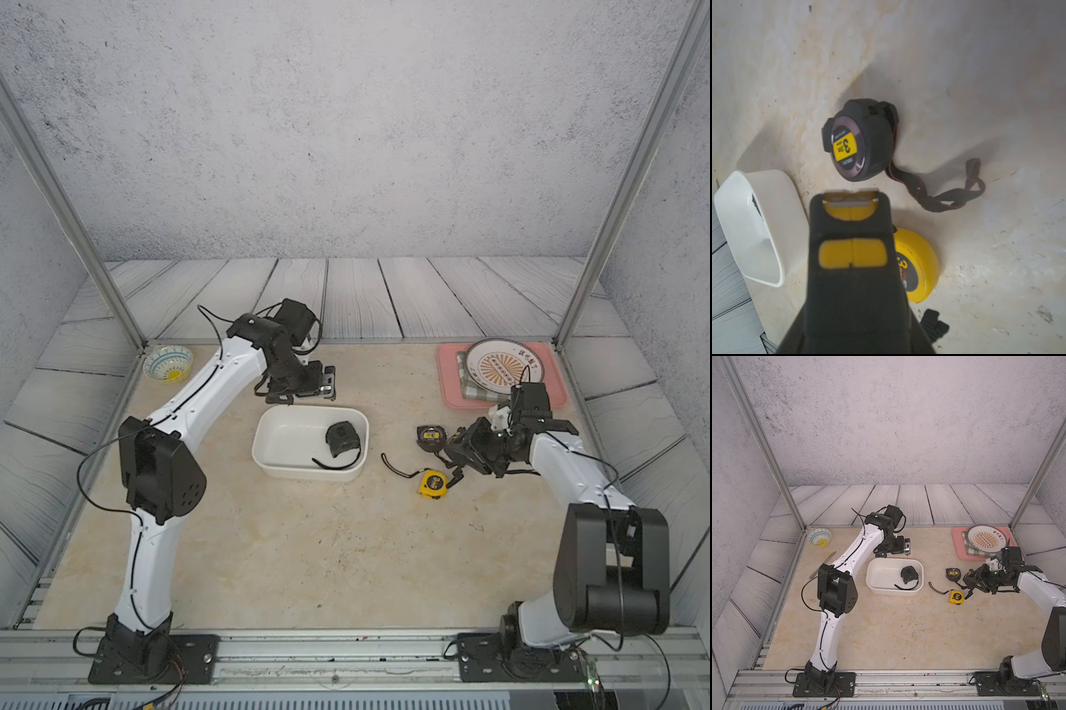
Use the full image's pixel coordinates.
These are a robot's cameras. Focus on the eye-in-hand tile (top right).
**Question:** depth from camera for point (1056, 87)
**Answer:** 12.5 centimetres

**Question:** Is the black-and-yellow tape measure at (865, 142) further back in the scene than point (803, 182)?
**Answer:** no

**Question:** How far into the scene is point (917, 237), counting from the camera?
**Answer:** 17.8 centimetres

